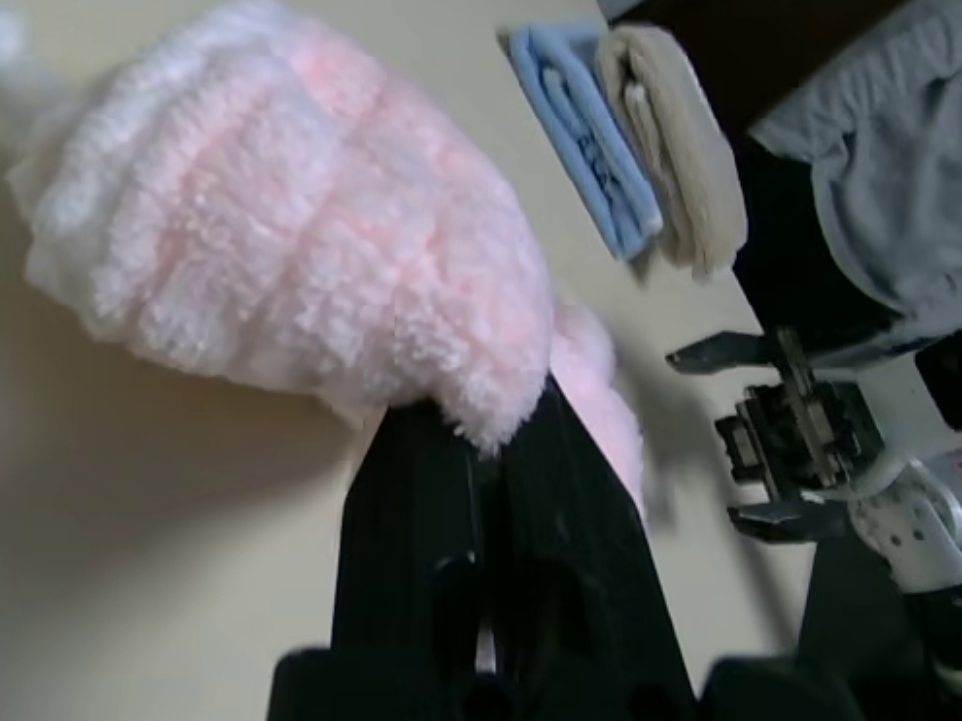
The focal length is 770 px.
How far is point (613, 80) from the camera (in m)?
0.50
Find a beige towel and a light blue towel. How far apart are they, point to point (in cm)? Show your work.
Beige towel: pixel (648, 78), depth ≈ 48.9 cm
Light blue towel: pixel (552, 55), depth ≈ 50.9 cm
Difference across the image ≈ 6.1 cm
Depth difference = 50.9 - 48.9 = 2.0 cm
Total distance = √(difference across the image² + depth difference²) = √(6.1² + 2.0²) = 6.4 cm
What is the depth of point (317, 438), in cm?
23.3
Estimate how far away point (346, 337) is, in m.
0.10
